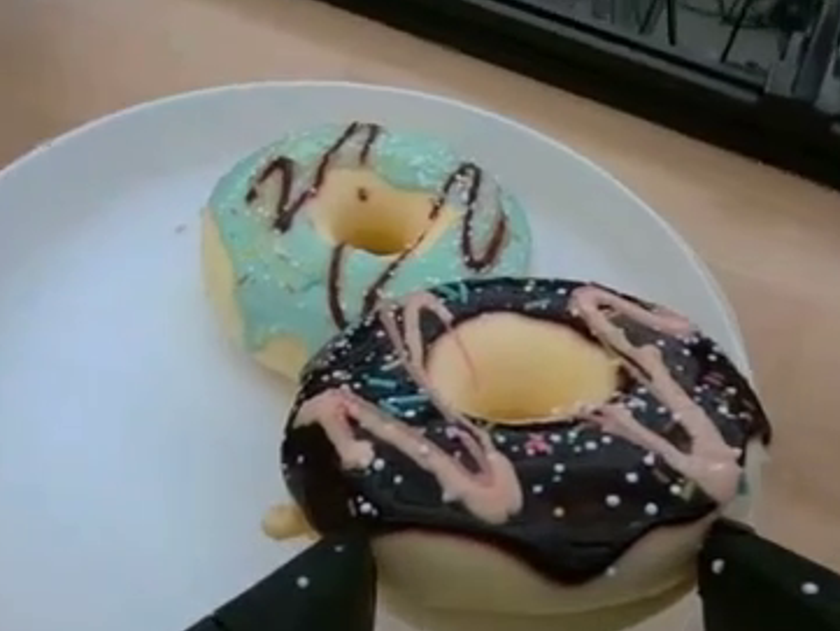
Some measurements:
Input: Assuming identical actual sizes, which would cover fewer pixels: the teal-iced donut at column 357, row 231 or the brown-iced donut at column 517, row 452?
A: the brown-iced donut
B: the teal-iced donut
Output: B
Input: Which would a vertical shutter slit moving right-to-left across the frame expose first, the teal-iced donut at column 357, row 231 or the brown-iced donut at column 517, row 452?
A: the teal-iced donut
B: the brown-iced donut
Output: B
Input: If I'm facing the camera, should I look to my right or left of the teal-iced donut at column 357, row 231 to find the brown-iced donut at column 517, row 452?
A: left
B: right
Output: A
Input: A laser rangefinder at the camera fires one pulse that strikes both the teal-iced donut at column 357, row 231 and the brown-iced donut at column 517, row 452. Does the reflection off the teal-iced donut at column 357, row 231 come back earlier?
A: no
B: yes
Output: A
